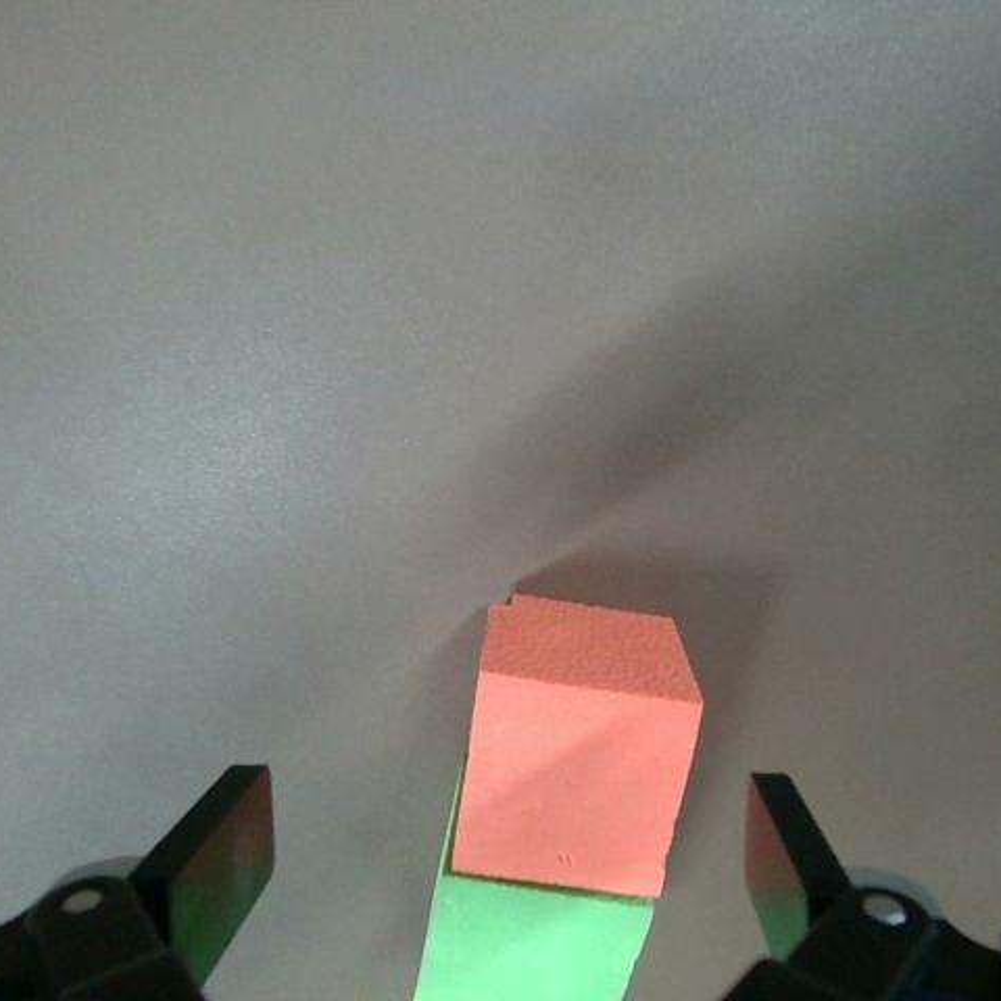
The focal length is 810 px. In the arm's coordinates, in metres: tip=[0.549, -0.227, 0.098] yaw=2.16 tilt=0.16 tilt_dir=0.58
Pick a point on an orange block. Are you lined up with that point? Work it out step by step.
Orange block: pixel (576, 762)
Going straight down, the gripper lands at: (521, 707)
Offset right in the picture ≈ 0.014 m
Offset up in the picture ≈ -0.017 m
Picture right, in the arm's axes = (cos(yaw), sin(yaw)) = (cos(2.16), sin(2.16)) = (-0.556, 0.831)
Picture up, in the arm's axes = (-sin(yaw), cos(yaw)) = (-0.831, -0.556)
Move = offset right × picture right + offset up × picture up = 0.014 × (-0.556, 0.831) + (-0.017) × (-0.831, -0.556) = (0.006, 0.021) m
New position = tip + move = (0.549, -0.227) + (0.006, 0.021) = (0.555, -0.206) m
Distance to move = √(0.006² + 0.021²) = 0.022 m
Lined up (within 0.02 m)? 0.022 ≥ 0.02, so no
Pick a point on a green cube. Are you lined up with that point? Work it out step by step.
Green cube: pixel (536, 949)
Going straight down, the gripper lands at: (521, 707)
Offset right in the picture ≈ 0.002 m
Offset up in the picture ≈ -0.077 m
Picture right, in the arm's axes = (cos(yaw), sin(yaw)) = (cos(2.16), sin(2.16)) = (-0.556, 0.831)
Picture up, in the arm's axes = (-sin(yaw), cos(yaw)) = (-0.831, -0.556)
Move = offset right × picture right + offset up × picture up = 0.002 × (-0.556, 0.831) + (-0.077) × (-0.831, -0.556) = (0.063, 0.044) m
New position = tip + move = (0.549, -0.227) + (0.063, 0.044) = (0.612, -0.183) m
Distance to move = √(0.063² + 0.044²) = 0.077 m
Lined up (within 0.02 m)? 0.077 ≥ 0.02, so no
